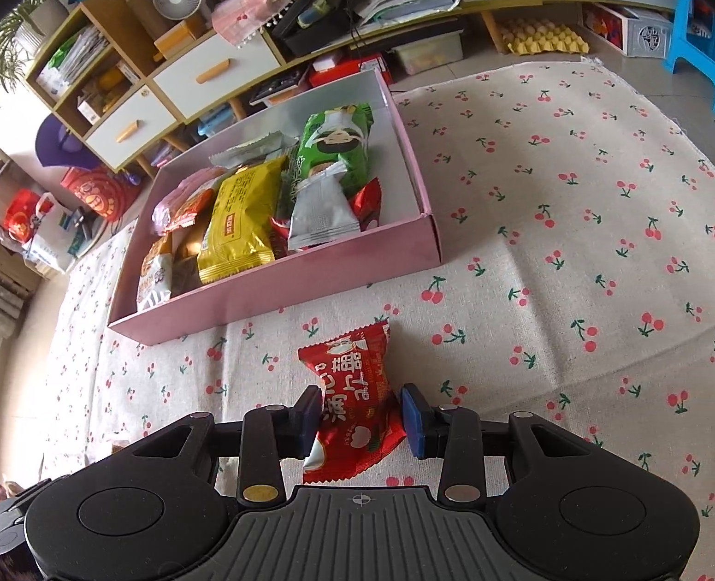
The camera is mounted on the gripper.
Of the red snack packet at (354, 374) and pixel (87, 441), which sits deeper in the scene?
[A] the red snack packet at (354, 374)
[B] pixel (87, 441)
[B] pixel (87, 441)
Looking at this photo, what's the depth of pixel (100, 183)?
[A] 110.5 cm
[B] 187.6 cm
[A] 110.5 cm
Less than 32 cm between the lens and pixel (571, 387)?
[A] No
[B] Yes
[B] Yes
